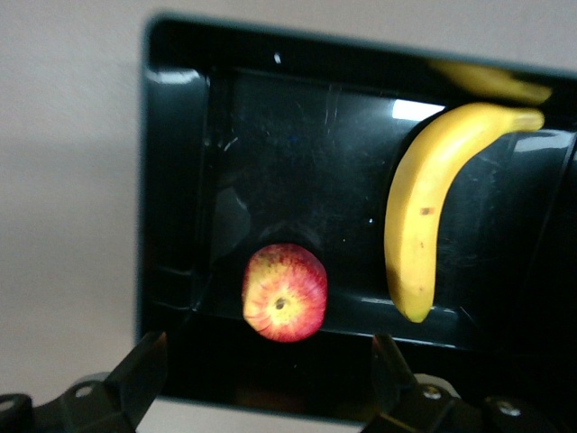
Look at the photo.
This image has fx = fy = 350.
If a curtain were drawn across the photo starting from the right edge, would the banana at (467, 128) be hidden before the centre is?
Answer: Yes
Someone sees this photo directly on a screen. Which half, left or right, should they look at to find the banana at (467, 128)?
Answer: Right
